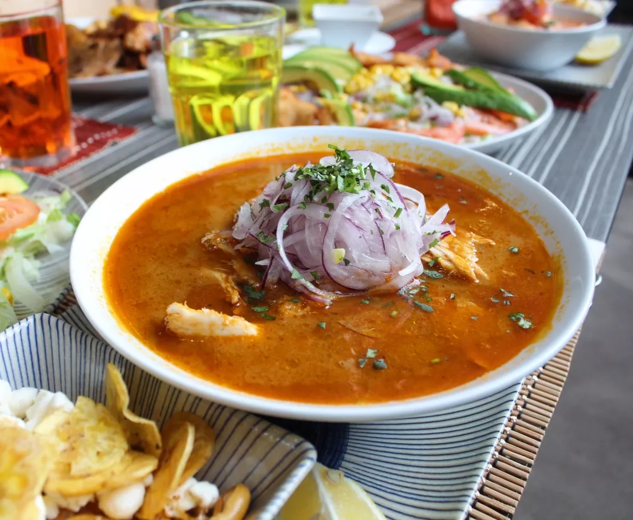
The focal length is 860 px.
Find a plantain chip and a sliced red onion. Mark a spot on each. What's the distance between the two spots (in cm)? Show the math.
Plantain chip: pixel (128, 418), depth ≈ 33.1 cm
Sliced red onion: pixel (341, 233), depth ≈ 38.7 cm
Gap across the image ≈ 11.1 cm
Depth gap = 38.7 − 33.1 = 5.6 cm
Total distance = √(gap across the image² + depth gap²) = √(11.1² + 5.6²) = 12.4 cm
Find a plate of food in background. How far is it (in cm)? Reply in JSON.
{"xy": [410, 96], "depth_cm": 62.6}
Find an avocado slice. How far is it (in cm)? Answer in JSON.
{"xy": [473, 96], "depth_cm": 60.5}
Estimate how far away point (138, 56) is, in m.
0.659
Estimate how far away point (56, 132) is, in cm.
54.7
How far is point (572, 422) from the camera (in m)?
0.651
